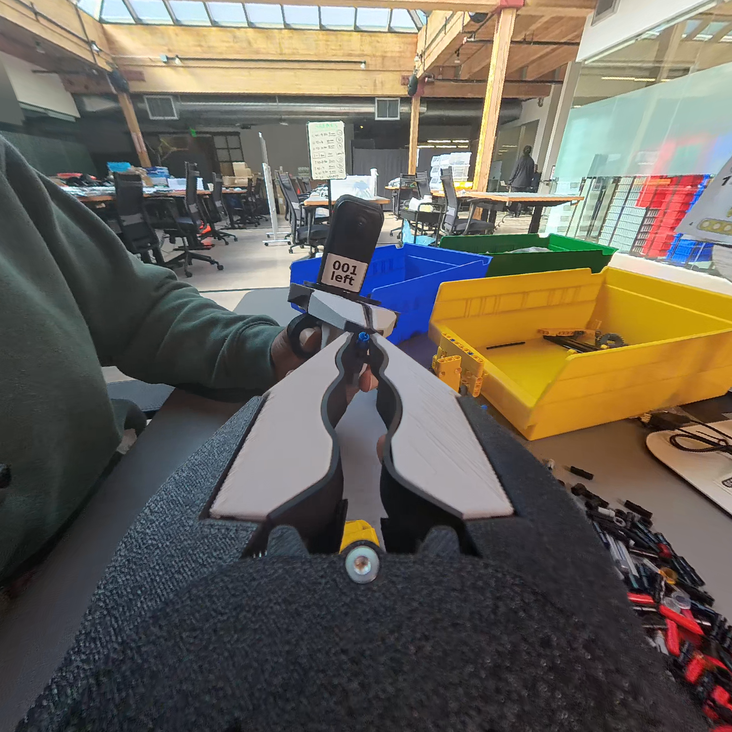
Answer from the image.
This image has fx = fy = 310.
Q1. What is the distance between the camera and point [404, 547]?
A1. The depth is 21.0 cm.

Q2. Give me the depth of point [46, 92].
A2. Somewhere near 494.3 cm.

Q3. Work out how far point [416, 303] is from the camera's viewpoint.
A3. 45.6 cm, roughly.

